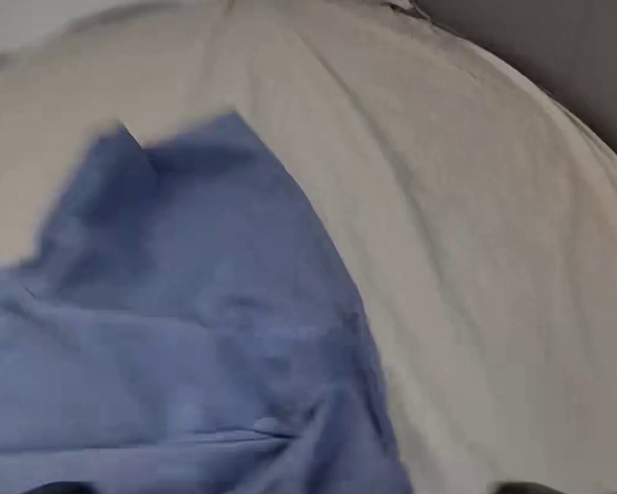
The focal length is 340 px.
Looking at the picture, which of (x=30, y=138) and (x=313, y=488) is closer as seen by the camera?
(x=313, y=488)

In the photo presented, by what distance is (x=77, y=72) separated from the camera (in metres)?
0.461

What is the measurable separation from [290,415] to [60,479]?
134 mm

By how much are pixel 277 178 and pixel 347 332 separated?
13.6cm

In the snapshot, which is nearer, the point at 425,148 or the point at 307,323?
the point at 307,323

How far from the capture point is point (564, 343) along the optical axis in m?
0.187

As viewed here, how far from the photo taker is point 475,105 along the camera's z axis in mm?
394

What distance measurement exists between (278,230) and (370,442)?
0.143 metres

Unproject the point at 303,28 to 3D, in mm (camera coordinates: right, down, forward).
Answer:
(-5, -397, 552)

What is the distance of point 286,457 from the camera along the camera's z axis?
13.8 centimetres

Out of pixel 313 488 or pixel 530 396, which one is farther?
pixel 530 396

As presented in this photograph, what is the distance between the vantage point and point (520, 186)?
290 mm

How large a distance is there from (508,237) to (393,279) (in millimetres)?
113

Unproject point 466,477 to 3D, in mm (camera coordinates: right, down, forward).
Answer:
(84, 111, 135)

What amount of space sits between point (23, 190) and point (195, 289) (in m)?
0.239

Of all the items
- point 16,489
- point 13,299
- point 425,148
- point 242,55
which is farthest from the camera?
point 242,55

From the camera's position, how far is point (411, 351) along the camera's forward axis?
179 mm

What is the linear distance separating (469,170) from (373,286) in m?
0.170

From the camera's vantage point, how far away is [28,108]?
1.281 feet

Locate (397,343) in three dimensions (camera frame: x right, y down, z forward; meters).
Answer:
(0.050, 0.052, 0.182)

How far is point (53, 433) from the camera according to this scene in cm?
13.6

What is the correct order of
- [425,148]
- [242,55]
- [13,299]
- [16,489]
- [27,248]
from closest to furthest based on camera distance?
1. [16,489]
2. [13,299]
3. [27,248]
4. [425,148]
5. [242,55]

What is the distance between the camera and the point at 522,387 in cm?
16.7
